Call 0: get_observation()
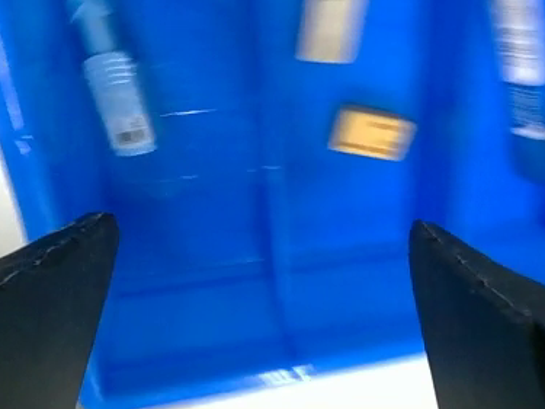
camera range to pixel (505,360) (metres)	0.09
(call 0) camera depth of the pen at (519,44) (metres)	0.27
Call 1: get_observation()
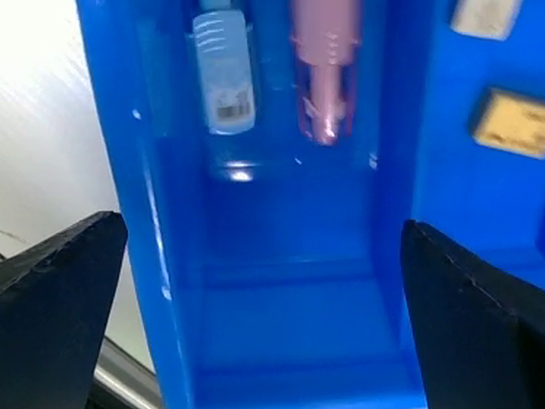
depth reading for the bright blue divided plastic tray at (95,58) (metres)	0.14
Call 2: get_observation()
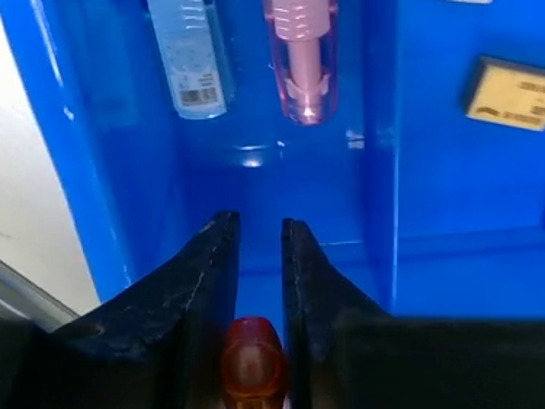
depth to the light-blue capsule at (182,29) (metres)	0.19
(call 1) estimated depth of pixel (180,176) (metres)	0.20
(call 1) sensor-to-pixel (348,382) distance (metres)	0.22
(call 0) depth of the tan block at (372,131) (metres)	0.28
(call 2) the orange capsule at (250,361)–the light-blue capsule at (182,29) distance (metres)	0.12
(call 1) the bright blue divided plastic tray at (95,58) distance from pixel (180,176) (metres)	0.07
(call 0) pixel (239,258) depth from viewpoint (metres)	0.31
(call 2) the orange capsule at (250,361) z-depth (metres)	0.11
